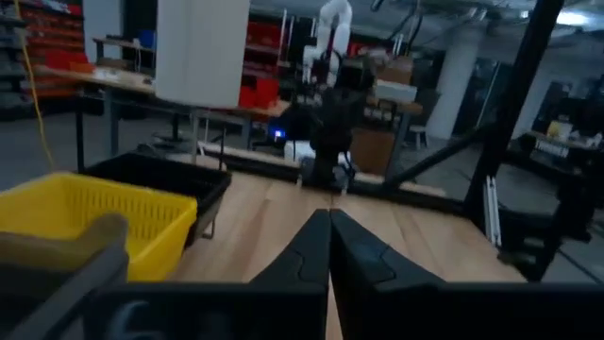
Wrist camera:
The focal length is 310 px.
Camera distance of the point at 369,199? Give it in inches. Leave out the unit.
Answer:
29.0
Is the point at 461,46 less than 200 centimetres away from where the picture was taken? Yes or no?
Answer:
no
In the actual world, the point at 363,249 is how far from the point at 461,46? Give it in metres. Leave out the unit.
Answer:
5.089
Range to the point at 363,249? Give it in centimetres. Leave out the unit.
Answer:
7.4
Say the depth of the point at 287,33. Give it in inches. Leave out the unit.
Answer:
151.9
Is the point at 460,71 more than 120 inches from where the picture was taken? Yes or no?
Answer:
yes
